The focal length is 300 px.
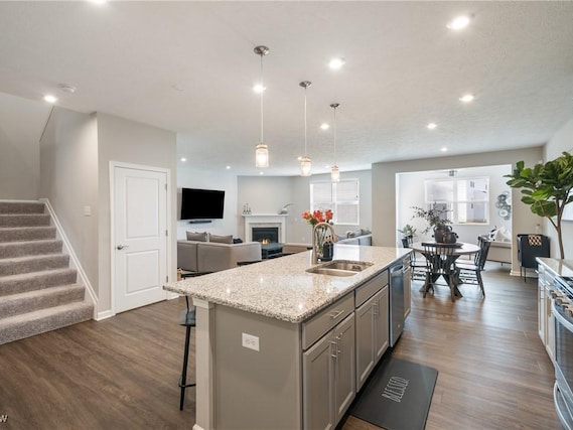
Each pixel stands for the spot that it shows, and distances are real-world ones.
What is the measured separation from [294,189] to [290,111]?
7.20 meters

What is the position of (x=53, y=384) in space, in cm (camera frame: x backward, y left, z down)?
(-235, 191, 139)

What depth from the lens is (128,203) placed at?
4.13m

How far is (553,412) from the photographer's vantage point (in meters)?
2.17

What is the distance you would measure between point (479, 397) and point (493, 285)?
4.12 meters

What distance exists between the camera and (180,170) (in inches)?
335

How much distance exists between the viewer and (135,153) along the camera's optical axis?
4242 millimetres

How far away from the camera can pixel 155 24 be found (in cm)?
207

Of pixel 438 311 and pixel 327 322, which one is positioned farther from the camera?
pixel 438 311

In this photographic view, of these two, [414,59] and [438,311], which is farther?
[438,311]

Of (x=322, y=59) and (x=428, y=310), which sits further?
(x=428, y=310)

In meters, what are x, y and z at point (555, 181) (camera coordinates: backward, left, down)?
(-2.99, -2.59, -0.32)

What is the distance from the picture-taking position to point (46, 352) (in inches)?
113

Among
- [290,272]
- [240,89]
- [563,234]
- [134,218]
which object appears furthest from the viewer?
[563,234]

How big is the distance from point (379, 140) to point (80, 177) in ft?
16.3

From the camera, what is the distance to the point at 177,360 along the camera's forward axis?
2775 millimetres

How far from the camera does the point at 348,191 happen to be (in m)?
10.3

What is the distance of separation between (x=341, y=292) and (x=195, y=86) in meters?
2.55

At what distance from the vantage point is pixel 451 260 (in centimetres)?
504

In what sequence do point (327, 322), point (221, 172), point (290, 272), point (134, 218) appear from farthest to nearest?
point (221, 172) → point (134, 218) → point (290, 272) → point (327, 322)

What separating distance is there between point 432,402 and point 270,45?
9.86ft

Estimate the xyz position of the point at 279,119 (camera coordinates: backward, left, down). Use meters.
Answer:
(-4.26, 0.11, -1.37)

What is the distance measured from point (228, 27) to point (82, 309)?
3738mm
